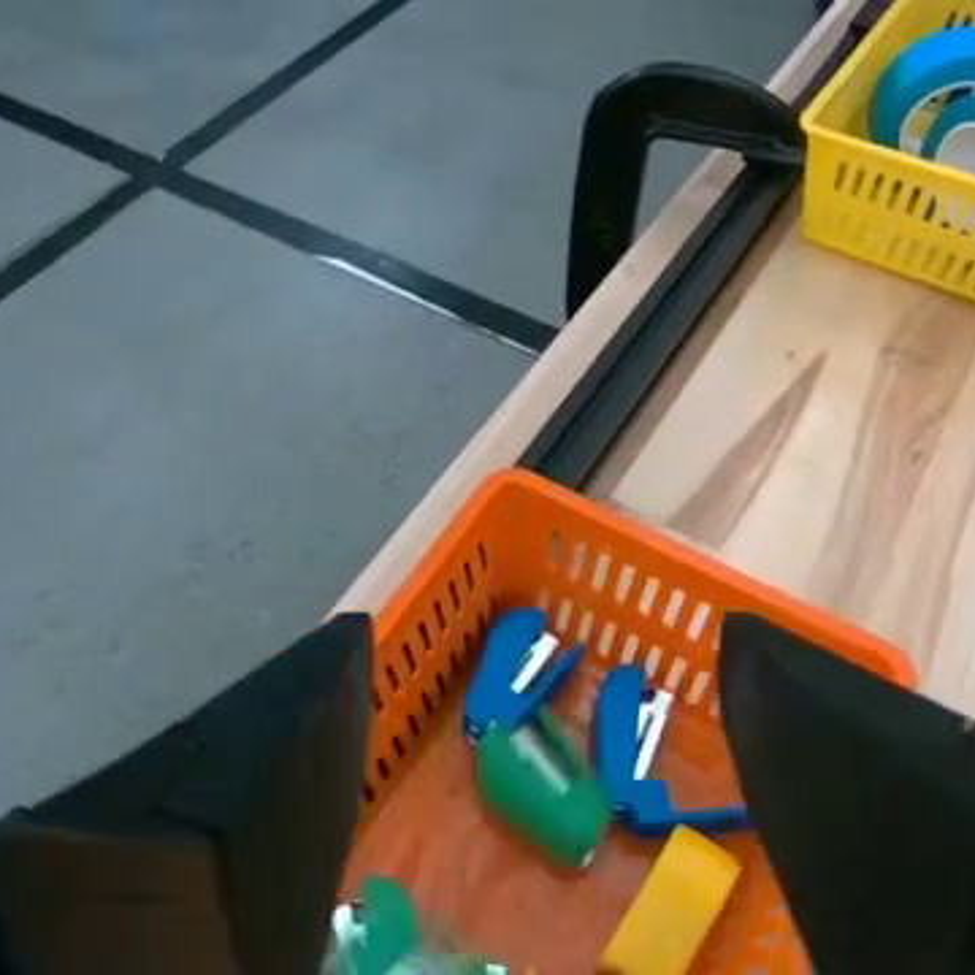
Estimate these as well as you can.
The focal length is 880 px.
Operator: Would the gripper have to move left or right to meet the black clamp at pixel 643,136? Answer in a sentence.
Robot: For the black clamp at pixel 643,136, it's right.
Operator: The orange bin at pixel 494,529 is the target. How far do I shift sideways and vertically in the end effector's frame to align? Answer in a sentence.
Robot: It's 0.5 cm left and 3.4 cm down.
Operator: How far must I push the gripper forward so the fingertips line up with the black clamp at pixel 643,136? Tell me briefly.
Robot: Estimated 32.6 cm.
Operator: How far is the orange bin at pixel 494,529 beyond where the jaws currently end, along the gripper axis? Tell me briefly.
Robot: About 12.2 cm along the axis.
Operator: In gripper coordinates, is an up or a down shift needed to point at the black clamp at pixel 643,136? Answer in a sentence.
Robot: You'd move up.
